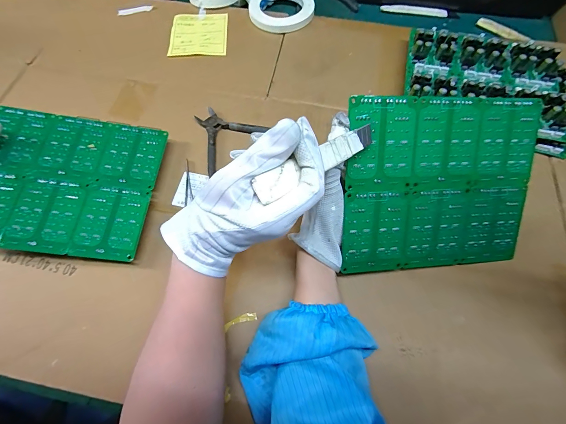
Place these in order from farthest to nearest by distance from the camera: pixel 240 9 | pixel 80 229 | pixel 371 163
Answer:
pixel 240 9
pixel 80 229
pixel 371 163

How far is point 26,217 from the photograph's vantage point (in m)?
0.326

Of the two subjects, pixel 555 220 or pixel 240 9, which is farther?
pixel 240 9

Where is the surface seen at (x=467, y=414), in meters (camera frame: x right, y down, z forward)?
(0.175, 0.192, 0.277)

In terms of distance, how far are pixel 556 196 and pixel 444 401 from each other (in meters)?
0.292

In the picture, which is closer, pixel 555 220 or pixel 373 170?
pixel 373 170

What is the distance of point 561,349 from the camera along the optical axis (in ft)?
0.965

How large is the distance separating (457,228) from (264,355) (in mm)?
241

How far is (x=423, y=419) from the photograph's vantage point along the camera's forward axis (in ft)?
0.914

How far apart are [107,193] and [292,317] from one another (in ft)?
0.863

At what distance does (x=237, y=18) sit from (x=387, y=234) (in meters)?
0.465

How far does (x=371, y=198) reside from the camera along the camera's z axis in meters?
0.291

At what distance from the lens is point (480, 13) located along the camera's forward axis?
0.534 m

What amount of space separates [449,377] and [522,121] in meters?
0.271

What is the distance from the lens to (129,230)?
335mm

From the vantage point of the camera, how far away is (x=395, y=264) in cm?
31.7

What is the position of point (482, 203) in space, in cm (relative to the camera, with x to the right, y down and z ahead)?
(21.4, -0.9, 31.4)

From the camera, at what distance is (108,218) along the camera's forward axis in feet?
1.108

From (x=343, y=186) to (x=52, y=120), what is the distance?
0.375 metres

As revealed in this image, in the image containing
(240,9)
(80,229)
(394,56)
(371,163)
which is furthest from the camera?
(240,9)

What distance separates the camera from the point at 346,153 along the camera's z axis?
0.252 meters

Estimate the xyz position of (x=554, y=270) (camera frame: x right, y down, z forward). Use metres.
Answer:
(0.309, 0.067, 0.332)
